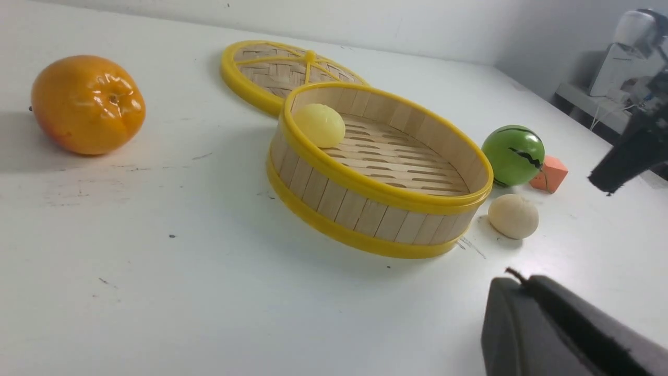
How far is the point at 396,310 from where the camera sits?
1.205 ft

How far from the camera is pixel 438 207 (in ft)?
1.291

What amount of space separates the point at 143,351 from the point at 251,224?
144 millimetres

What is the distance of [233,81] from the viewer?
22.98 inches

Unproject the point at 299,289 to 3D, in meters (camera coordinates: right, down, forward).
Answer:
(-0.028, 0.072, 0.354)

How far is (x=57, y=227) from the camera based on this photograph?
1.081ft

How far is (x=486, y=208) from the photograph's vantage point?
0.552m

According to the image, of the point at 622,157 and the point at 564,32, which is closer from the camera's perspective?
the point at 622,157

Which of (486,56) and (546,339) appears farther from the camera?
(486,56)

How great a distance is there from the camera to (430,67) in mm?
991

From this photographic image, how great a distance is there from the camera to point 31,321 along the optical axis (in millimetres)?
269

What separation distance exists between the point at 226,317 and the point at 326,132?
212mm

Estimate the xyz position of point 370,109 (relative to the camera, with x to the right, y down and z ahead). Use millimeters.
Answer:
(40, -99, 554)

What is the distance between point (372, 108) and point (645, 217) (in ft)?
1.448

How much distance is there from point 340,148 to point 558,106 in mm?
1197

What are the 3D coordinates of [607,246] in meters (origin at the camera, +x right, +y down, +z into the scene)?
(0.325, 0.063, 0.569)

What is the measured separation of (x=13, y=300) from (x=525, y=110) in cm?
90.6

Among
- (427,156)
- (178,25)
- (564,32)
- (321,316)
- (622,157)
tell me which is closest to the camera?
(321,316)

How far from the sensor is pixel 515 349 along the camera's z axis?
8.9 centimetres

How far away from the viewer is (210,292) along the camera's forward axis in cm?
32.5

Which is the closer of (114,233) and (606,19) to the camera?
(114,233)

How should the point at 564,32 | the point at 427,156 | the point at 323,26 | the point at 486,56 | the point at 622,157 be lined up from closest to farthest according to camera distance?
the point at 622,157 → the point at 427,156 → the point at 323,26 → the point at 486,56 → the point at 564,32

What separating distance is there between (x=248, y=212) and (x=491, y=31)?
902mm
